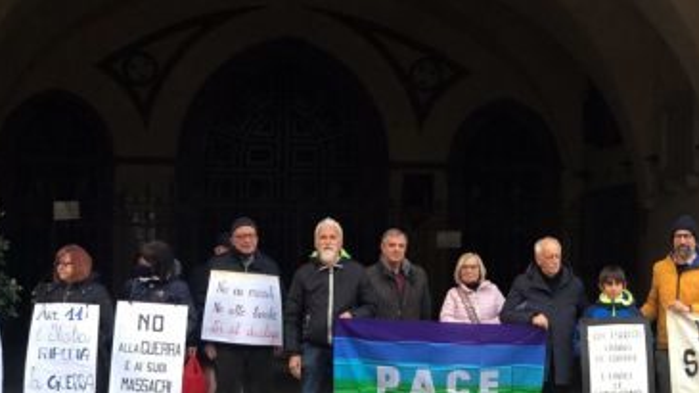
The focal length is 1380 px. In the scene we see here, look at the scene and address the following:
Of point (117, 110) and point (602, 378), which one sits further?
point (117, 110)

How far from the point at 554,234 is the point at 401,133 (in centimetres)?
275

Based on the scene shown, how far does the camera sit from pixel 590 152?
2014 centimetres

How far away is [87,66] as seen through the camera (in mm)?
20194

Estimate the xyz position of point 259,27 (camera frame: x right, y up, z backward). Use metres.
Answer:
(-1.32, 2.47, -20.41)

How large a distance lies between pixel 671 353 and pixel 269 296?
2837 mm

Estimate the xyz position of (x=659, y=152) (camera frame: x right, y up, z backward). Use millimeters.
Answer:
(3896, 554, -17194)

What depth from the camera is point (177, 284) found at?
9.56 meters

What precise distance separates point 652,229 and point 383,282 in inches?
342

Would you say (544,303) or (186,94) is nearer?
(544,303)

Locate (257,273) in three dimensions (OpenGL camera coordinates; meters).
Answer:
(-0.64, -0.54, -9.71)

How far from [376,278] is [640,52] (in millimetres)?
8575

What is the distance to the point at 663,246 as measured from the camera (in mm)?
16901

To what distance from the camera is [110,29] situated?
66.2 feet

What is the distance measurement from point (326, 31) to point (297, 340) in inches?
453

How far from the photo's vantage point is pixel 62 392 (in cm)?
931

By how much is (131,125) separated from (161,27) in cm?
149

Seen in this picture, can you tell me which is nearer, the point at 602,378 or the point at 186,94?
the point at 602,378

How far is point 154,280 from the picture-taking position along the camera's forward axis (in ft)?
31.3

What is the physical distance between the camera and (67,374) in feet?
30.6

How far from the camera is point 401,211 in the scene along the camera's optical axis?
66.2 ft
